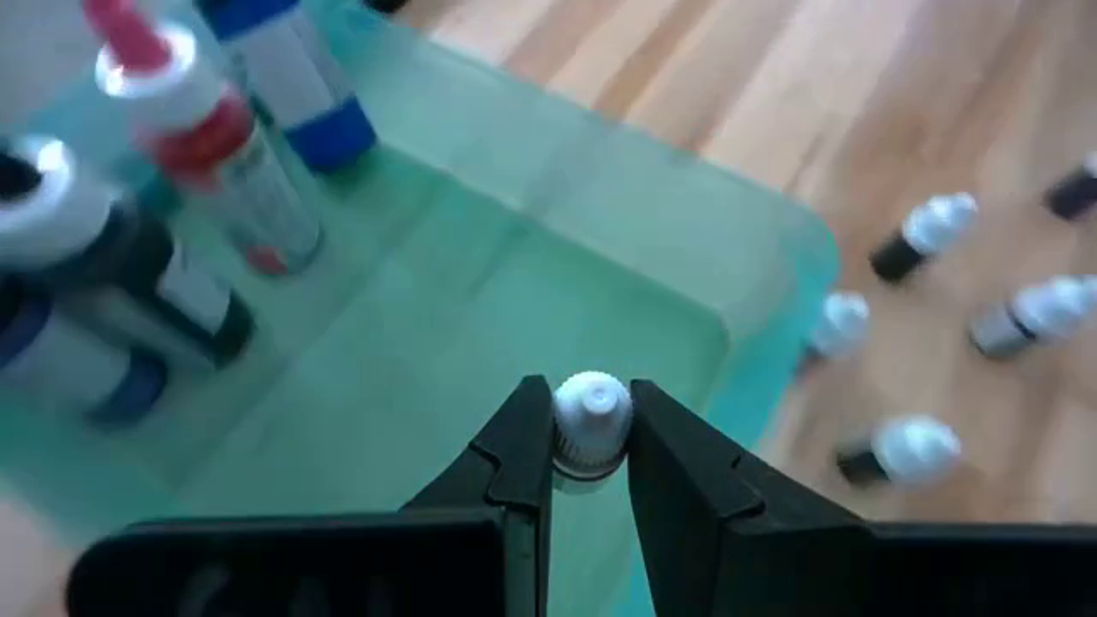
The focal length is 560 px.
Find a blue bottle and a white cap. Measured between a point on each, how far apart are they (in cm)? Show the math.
Blue bottle: pixel (287, 69), depth ≈ 21.6 cm
White cap: pixel (592, 396), depth ≈ 9.4 cm
Offset across the image ≈ 15.6 cm
Depth offset = 21.6 - 9.4 = 12.2 cm
Total distance = √(offset across the image² + depth offset²) = √(15.6² + 12.2²) = 19.8 cm
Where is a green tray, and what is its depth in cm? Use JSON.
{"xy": [545, 249], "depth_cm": 24.7}
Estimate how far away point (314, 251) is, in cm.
23.8
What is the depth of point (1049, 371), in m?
0.230
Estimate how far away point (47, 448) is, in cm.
20.5
